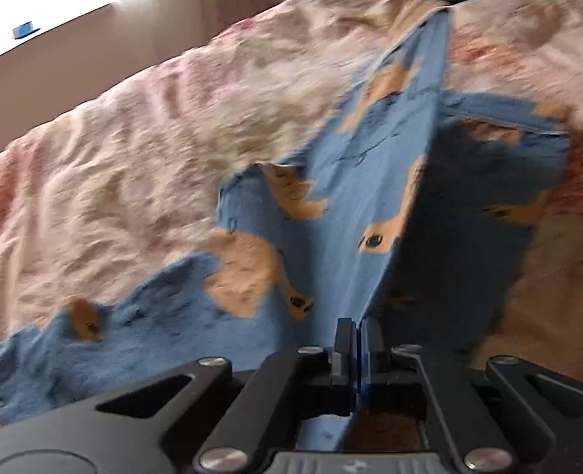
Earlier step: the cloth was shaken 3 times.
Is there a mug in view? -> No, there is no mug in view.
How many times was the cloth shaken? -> The cloth was shaken 3 times.
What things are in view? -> A blue cloth with orange patches, a pale reddish patterned cover beneath it, and a black gripper are in view.
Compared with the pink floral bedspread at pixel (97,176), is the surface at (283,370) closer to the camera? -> Yes
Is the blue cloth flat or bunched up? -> The blue cloth is bunched up, with part of it lifted.
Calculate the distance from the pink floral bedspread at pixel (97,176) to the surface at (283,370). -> Around 13.3 inches, point to point.
